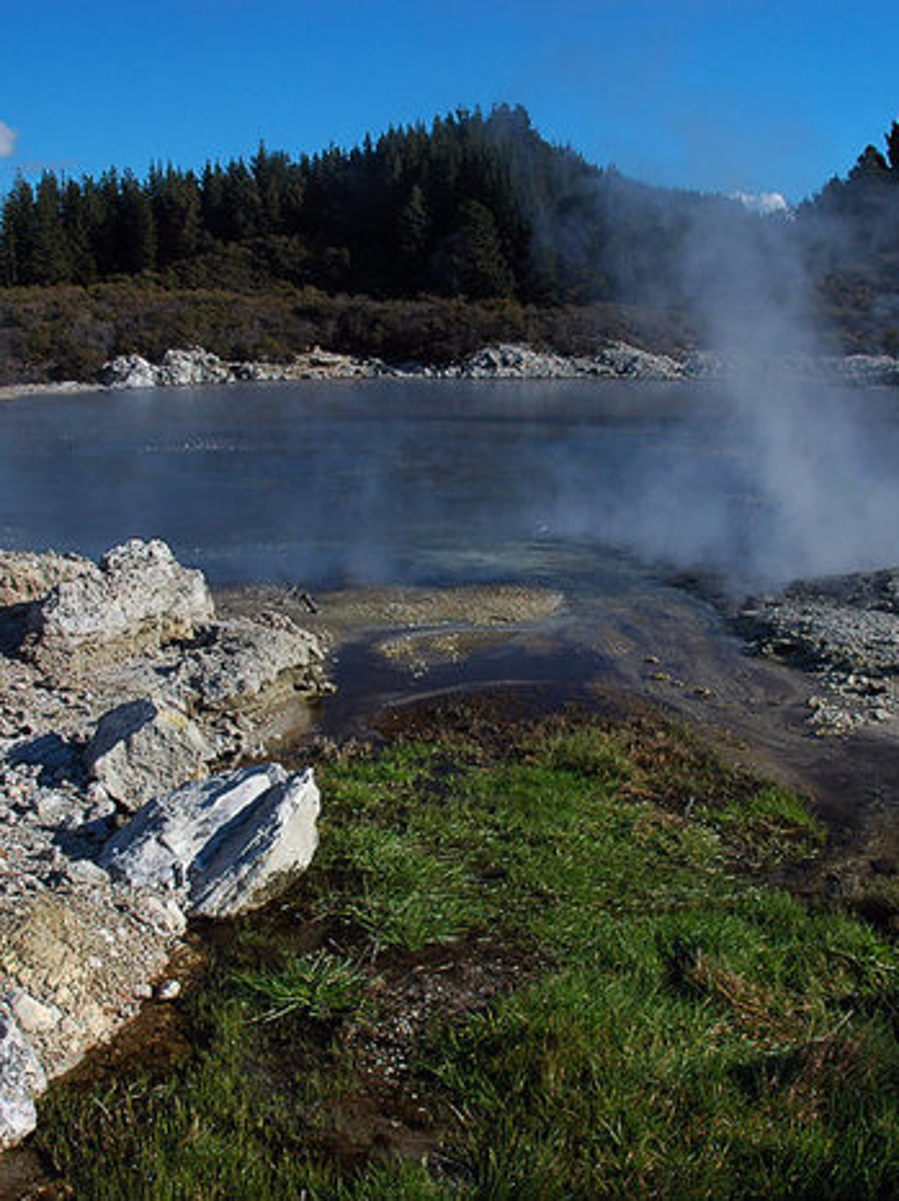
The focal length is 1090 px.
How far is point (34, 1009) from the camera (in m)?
4.223
